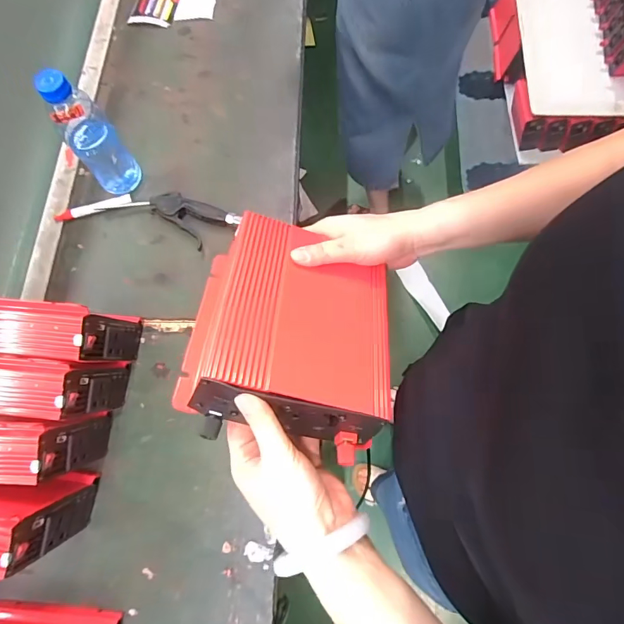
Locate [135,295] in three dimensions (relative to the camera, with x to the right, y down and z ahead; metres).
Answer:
(-0.274, -0.026, 0.665)

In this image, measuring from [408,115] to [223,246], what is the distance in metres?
0.692

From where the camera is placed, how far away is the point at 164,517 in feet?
1.849

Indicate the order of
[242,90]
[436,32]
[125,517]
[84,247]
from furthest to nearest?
[436,32] → [242,90] → [84,247] → [125,517]

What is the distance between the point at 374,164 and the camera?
1.219m

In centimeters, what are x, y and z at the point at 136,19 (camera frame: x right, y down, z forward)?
(-33.7, -56.1, 81.9)

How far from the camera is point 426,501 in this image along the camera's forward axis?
1.125 ft

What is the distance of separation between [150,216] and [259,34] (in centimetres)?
43.1

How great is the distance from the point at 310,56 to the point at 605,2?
0.999 meters

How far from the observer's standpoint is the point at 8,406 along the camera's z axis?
0.481m

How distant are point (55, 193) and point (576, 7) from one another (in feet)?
5.306

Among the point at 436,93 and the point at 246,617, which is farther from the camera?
the point at 436,93

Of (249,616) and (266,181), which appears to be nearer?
(249,616)

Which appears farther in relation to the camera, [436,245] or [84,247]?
[84,247]

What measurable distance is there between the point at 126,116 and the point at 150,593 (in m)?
0.745

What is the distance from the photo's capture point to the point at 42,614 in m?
0.515

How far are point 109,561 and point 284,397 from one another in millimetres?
432

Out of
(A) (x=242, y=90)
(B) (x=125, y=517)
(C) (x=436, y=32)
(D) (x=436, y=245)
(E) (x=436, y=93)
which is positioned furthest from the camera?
(E) (x=436, y=93)

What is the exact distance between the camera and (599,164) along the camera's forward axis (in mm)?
342

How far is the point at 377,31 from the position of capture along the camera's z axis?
0.878m

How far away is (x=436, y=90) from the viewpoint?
1048 millimetres

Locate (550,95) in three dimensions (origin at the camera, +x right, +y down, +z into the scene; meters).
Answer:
(0.703, -0.638, 1.257)

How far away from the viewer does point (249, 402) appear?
29.0 cm
